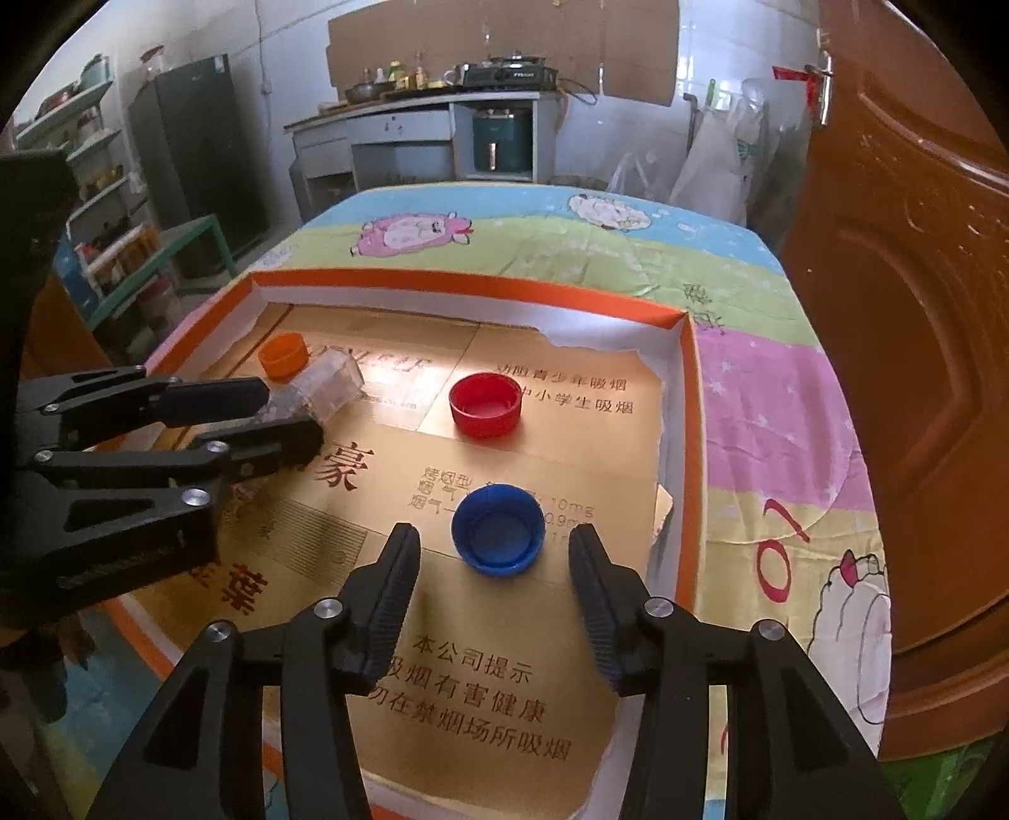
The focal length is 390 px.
[request] If the image is cropped to the columns between its right edge and the orange cap near [284, 355]'s center, is the blue cap near [499, 528]'s center inside the crop?
A: yes B: no
[reply] A
[request] With the camera turned upside down around its lens axis, which side of the orange cap near [284, 355] would the red cap near [486, 404] be on, left or right?
A: right B: left
[reply] B
[request] With focus locked on the orange cap near [284, 355], does the blue cap near [499, 528] sit behind the focus or in front of the focus?
A: behind the focus B: in front of the focus
[reply] B
